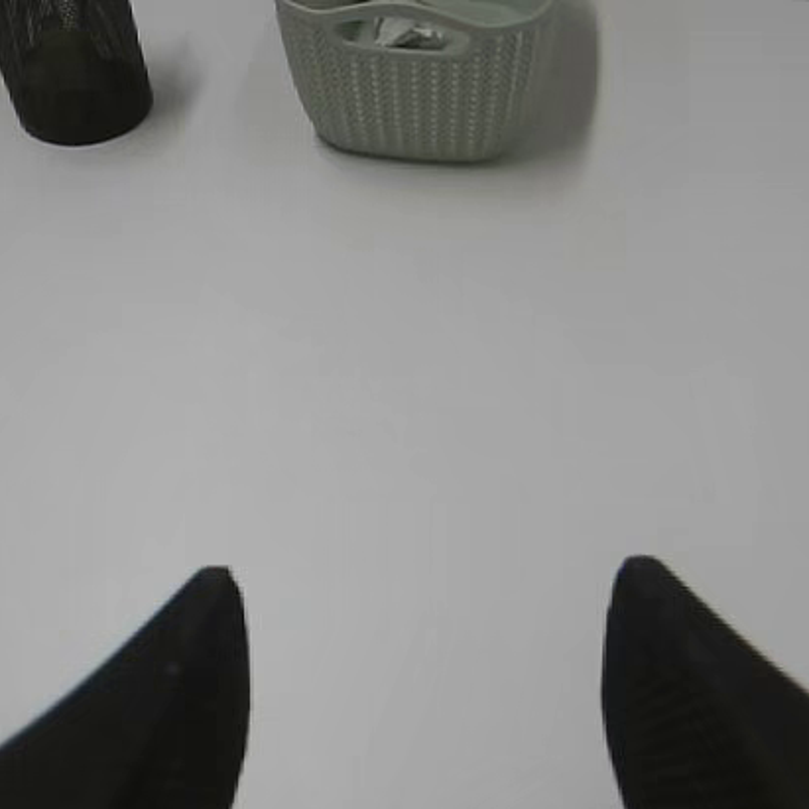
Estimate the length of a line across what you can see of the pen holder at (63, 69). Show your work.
Actual size ≈ 7.3 cm
Edge pixels: (4, 80), (138, 46)
Size in pixels = √((138 - 4)² + (80 - 46)²) = 138 px
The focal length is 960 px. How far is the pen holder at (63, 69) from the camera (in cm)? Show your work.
Depth = focal length · actual size / size in pixels = 960 · 7.3 / 138 = 50.8 cm
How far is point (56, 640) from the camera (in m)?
0.354
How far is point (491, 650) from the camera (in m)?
0.351
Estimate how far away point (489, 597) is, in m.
0.365
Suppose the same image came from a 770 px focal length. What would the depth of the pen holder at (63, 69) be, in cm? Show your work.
Depth = focal length · actual size / size in pixels = 770 · 7.3 / 138 = 40.7 cm
